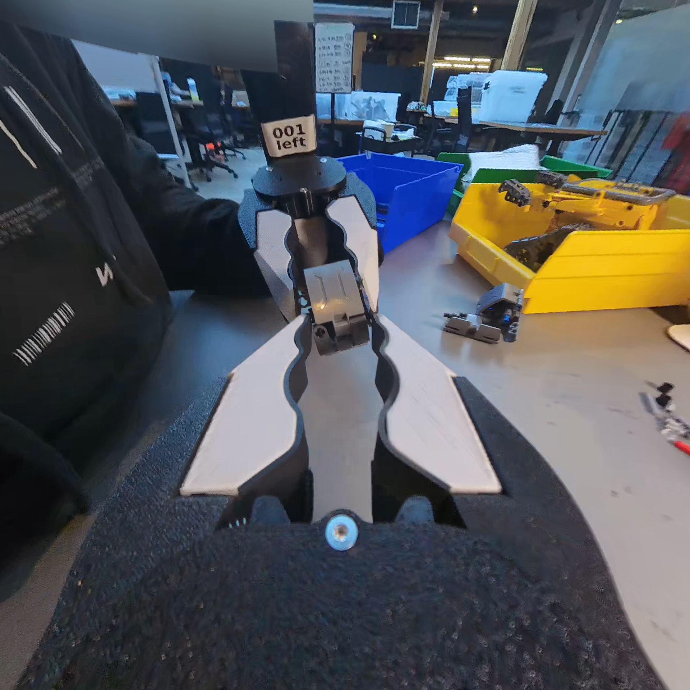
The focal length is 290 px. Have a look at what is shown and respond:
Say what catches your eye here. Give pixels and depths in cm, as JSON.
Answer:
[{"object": "yellow bin", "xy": [597, 268], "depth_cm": 31.0}, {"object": "yellow tracked model", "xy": [578, 209], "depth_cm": 34.5}]

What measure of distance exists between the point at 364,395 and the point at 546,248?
0.364m

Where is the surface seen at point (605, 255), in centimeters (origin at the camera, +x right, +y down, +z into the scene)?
(26.8, -9.2, 29.8)

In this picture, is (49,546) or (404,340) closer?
(404,340)

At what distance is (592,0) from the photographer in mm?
4473

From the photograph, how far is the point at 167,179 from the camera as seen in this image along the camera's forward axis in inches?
12.69

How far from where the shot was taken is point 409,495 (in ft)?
0.231

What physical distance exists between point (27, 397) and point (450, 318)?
1.105ft

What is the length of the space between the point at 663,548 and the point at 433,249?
436 mm

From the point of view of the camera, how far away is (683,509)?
18.2cm

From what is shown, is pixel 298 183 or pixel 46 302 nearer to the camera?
pixel 46 302

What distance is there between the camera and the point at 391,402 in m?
0.086

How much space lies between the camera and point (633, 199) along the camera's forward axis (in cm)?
31.7

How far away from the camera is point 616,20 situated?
3983 mm

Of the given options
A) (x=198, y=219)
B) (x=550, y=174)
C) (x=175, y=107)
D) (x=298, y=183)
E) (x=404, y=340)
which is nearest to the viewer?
(x=404, y=340)

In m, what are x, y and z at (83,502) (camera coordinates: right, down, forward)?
(-0.149, 0.090, 0.165)

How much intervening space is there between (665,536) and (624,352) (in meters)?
0.197

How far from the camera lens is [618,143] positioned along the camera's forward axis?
405.7cm
